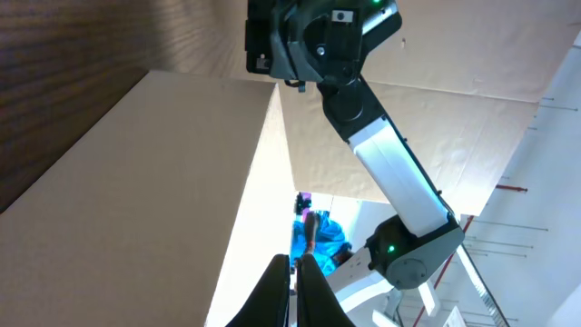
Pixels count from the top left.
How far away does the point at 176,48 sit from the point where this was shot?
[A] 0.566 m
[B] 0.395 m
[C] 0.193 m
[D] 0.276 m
[D]
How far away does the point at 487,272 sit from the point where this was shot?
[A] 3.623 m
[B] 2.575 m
[A]
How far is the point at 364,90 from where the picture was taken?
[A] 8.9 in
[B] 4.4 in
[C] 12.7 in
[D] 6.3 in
[C]
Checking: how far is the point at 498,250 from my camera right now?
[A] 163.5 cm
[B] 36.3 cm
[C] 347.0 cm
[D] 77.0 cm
[C]
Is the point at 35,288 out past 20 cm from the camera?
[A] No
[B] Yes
[A]
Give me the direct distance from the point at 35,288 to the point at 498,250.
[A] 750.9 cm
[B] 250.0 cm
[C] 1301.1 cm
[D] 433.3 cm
[D]
